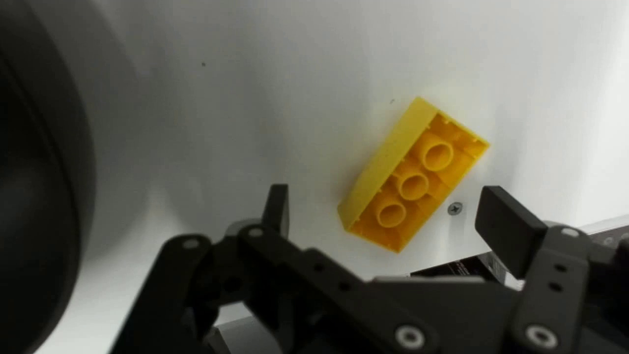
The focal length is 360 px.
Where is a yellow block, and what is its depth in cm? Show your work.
Position in the image: (431, 150)
Endpoints: (367, 239), (453, 119)
Apparent size = √((453 − 367)² + (239 − 119)²) = 148 px
Physical size ≈ 6.8 cm
Depth = focal length × physical size / apparent size = 360 × 6.8 / 148 = 16.5 cm
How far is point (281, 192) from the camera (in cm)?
14.6
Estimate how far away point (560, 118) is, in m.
0.18
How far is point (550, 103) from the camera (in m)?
0.17
